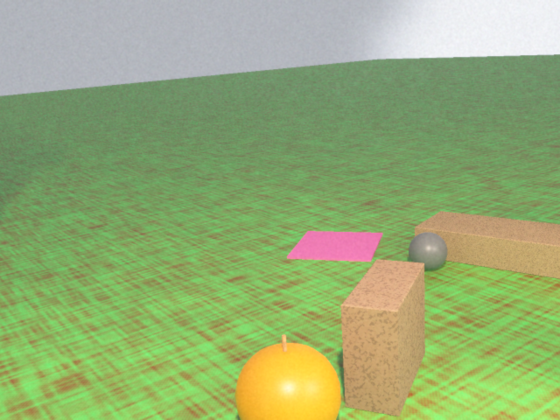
the ball at (428, 250) vs the box at (383, 336) nearer ... The box
pixel (374, 379) vs the tile at (337, 246) nearer ... Pixel (374, 379)
pixel (438, 93) vs pixel (58, 408) nearer ... Pixel (58, 408)
pixel (449, 206) vs pixel (344, 242) nearer ... Pixel (344, 242)
pixel (360, 378) vs pixel (353, 222) nearer ... Pixel (360, 378)
3D distance between the box at (383, 336) and the tile at (337, 246) ... 34 cm
distance from pixel (449, 206) to the ball at (428, 250) ... 27 cm
pixel (438, 93) / pixel (360, 378) distance ... 224 cm
